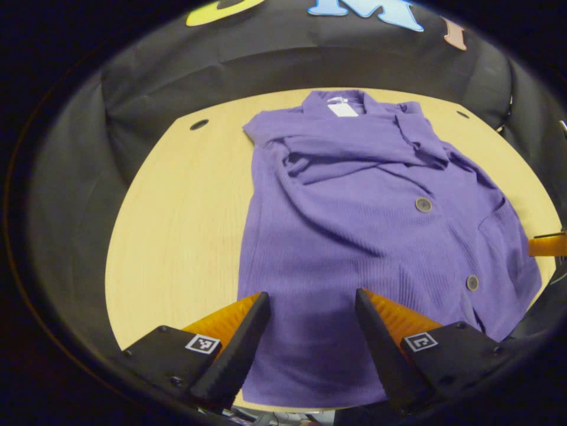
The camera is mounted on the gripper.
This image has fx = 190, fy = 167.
**Question:** How far back from the lens is the desk @ (182, 225)? Roughly is fine.
**Answer:** 231 mm

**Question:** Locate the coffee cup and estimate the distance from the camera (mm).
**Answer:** This photo doesn't show any coffee cup.

**Question:** Point to the purple cardigan.
**Answer:** (359, 225)

**Question:** The spot at pixel (371, 325) to the spot at pixel (263, 194), how far? Roughly is fine.
**Answer:** 182 mm

